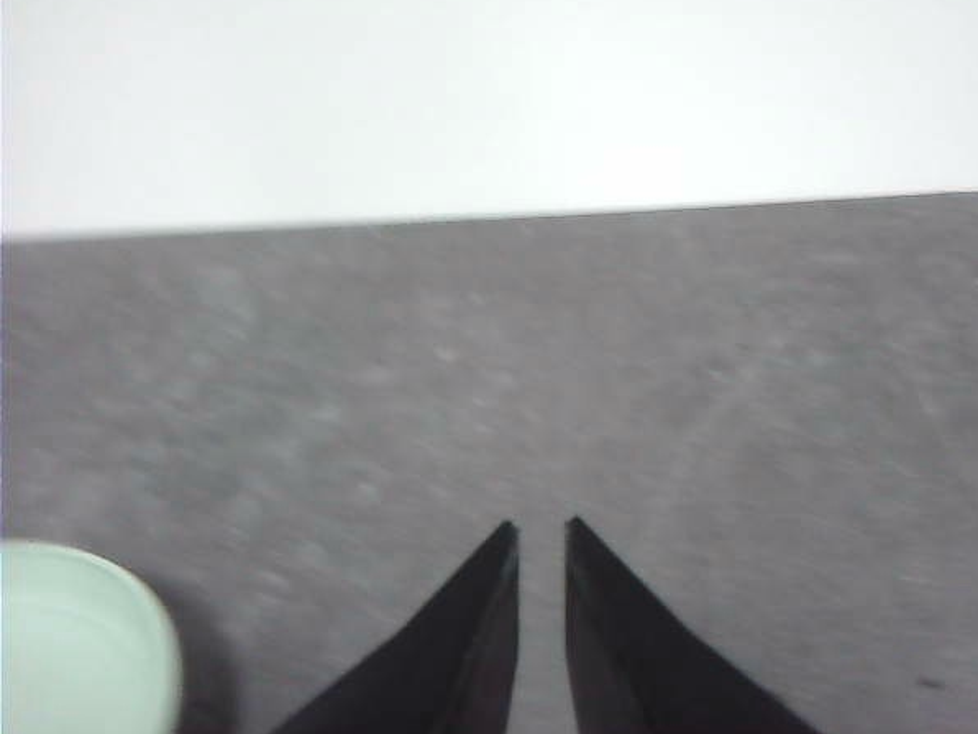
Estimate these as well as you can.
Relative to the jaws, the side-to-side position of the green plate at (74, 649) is 17.1 cm left.
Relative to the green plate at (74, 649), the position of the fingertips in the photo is higher.
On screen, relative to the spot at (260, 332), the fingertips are lower.
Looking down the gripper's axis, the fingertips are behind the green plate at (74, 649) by 11.2 cm.
